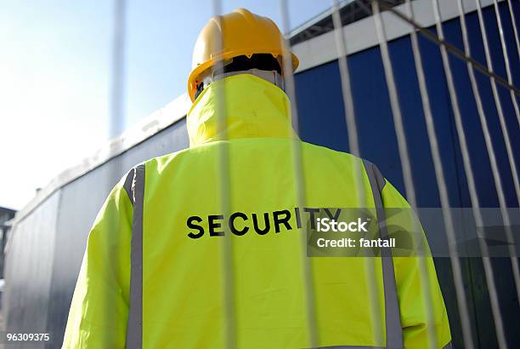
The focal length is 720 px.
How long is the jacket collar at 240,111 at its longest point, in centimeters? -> 20.0
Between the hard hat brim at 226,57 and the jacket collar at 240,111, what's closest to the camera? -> jacket collar
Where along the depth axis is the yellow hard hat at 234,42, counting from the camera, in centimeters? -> 165.8
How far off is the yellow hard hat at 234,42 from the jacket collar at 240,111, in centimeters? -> 34.3
